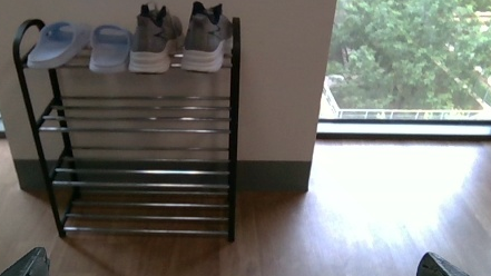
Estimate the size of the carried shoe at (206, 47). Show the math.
True size ~ 15.2 cm
Opposite edges: (203, 71), (213, 6)
Apparent size = sqrt((213 - 203)**2 + (71 - 6)**2) = 66 px
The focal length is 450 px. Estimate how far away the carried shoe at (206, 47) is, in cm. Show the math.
Depth = focal length * true size / apparent size = 450 * 15.2 / 66 = 103.6 cm
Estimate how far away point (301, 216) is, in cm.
129.1
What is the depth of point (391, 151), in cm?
158.7
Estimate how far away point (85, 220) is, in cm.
126.5
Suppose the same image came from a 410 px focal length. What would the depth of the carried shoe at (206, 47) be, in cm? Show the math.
Depth = focal length * true size / apparent size = 410 * 15.2 / 66 = 94.4 cm
